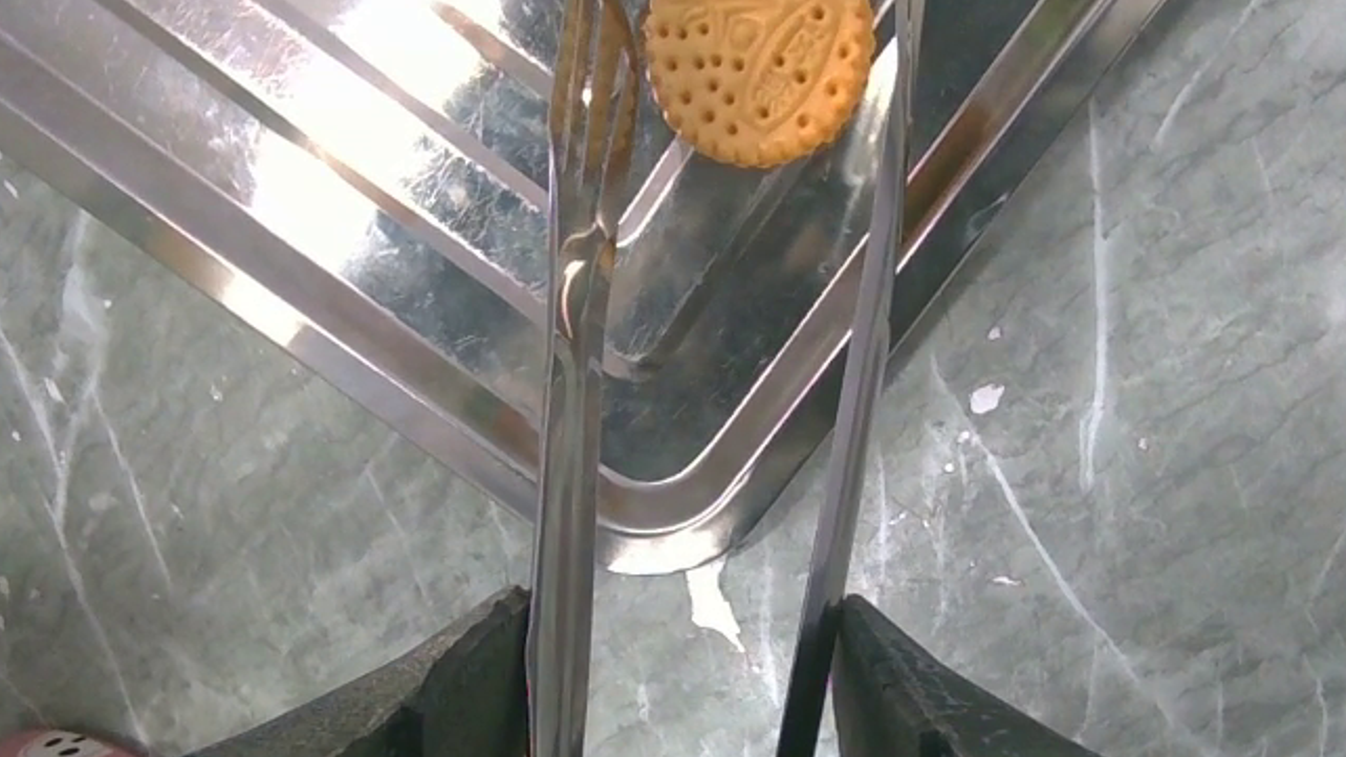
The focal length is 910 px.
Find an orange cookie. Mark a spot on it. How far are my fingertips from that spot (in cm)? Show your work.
Where the fingertips would meet: at (683, 607), depth ≈ 14.9 cm
Orange cookie: at (757, 53), depth ≈ 18.5 cm
Forward = object depth - fingertip depth = 18.5 - 14.9 = 3.6 cm
Right of the fingertips ≈ 1.4 cm
Down from the fingertips ≈ -10.9 cm
Distance = √(forward² + right² + down²) = √(3.6² + 1.4² + (-10.9)²) = 11.6 cm
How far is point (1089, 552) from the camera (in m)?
0.22
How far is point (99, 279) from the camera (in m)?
0.23
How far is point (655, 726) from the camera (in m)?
0.25
